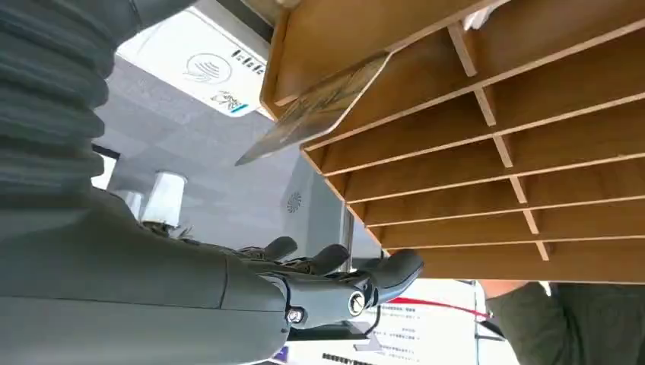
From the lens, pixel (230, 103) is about 0.25 m away.
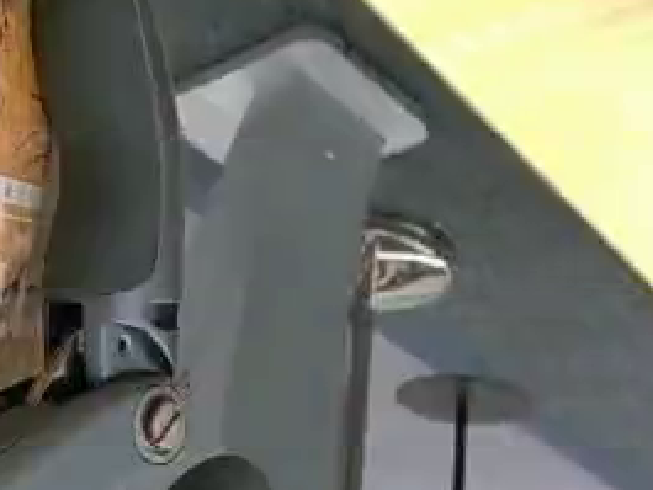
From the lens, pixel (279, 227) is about 1.42 m away.
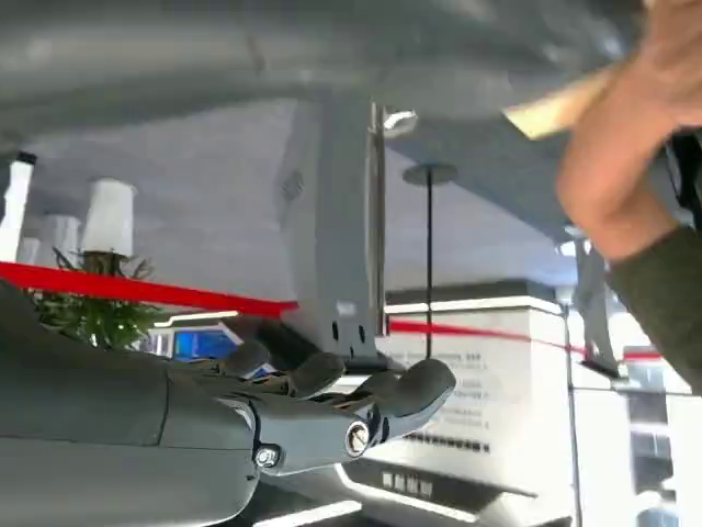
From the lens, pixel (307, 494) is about 6.56 m away.
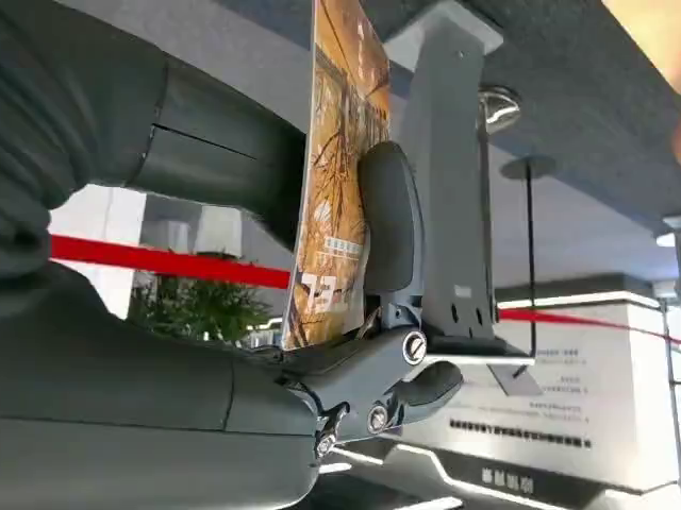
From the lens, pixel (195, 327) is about 2.76 m away.
